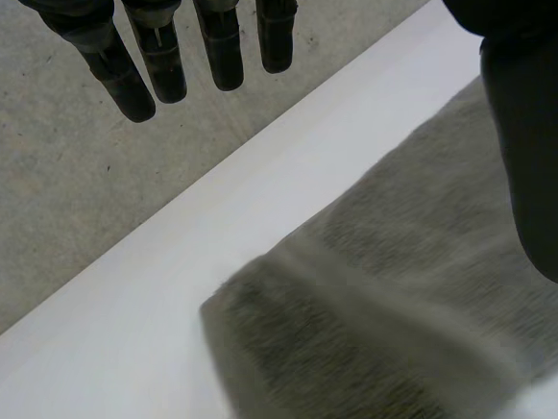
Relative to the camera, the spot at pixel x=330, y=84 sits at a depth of 68 cm.
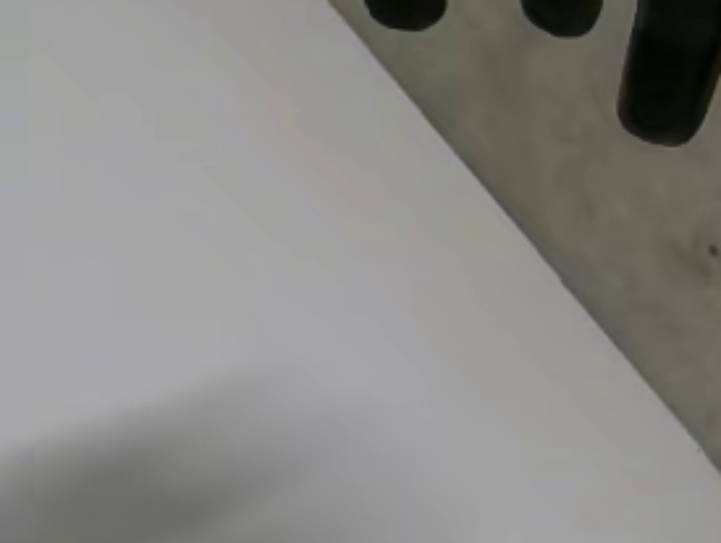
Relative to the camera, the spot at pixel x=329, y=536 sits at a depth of 33 cm.
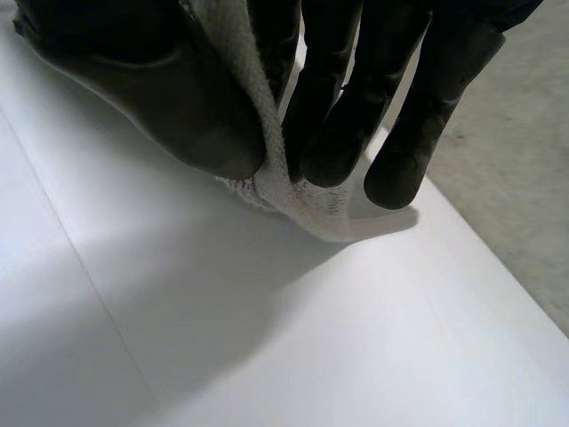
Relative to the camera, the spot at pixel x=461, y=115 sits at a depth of 54 cm.
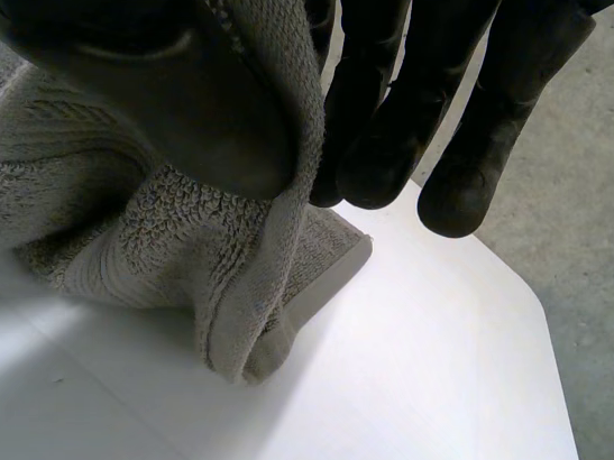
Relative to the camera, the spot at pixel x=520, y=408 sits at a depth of 38 cm.
